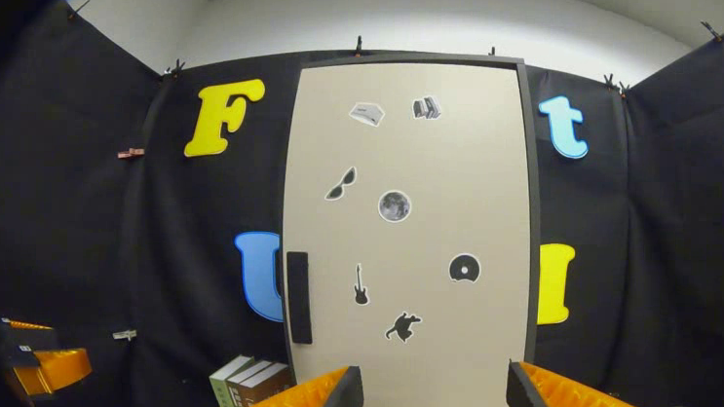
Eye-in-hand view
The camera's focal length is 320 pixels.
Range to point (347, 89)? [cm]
~50cm
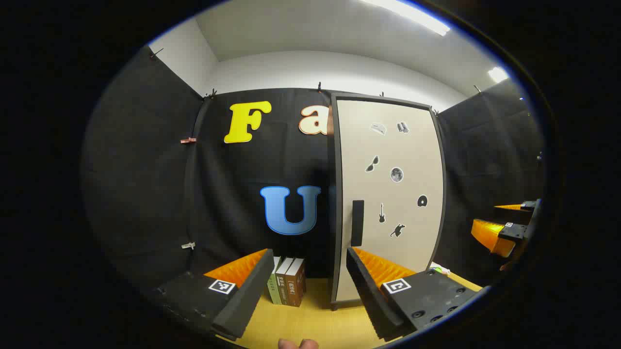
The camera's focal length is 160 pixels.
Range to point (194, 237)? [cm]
~68cm
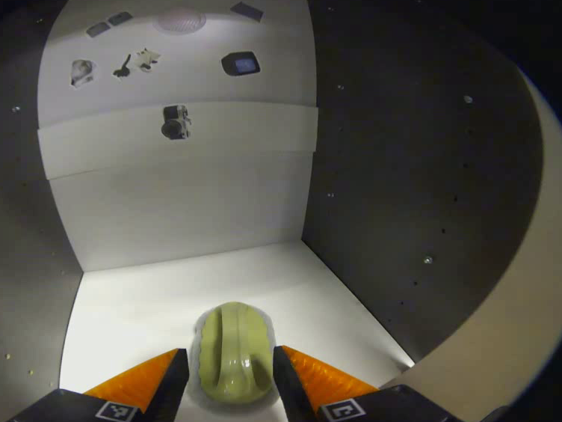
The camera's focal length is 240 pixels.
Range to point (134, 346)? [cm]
~16cm
